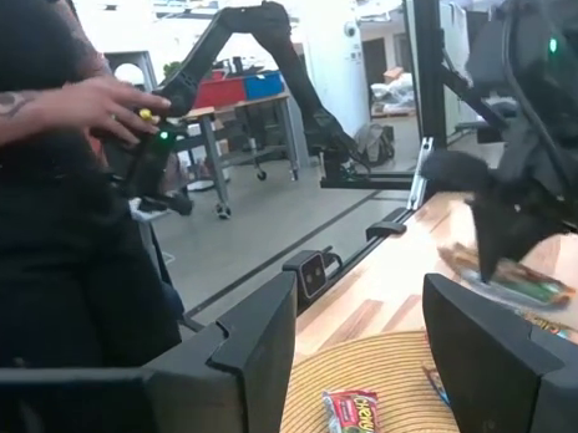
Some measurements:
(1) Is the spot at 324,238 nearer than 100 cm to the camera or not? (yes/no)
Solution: no
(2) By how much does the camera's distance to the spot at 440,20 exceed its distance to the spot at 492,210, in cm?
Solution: 34.4 cm
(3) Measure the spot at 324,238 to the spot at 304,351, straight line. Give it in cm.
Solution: 258.5 cm
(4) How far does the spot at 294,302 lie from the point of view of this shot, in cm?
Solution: 9.6 cm
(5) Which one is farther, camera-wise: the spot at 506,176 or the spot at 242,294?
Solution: the spot at 242,294
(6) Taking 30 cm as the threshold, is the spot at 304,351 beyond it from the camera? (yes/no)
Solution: yes
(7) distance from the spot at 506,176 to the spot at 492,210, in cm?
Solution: 3.2 cm
